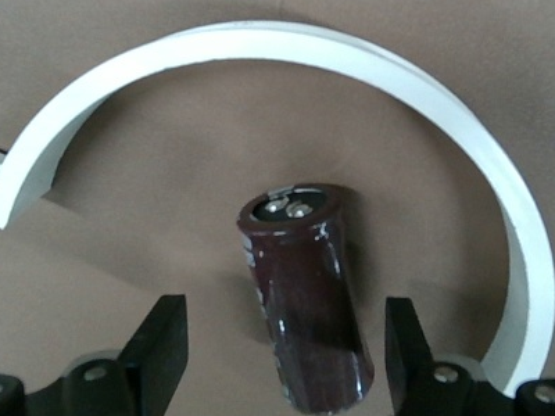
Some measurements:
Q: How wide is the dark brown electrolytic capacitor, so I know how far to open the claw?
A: 2.6 cm
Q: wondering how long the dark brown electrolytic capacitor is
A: 6.7 cm
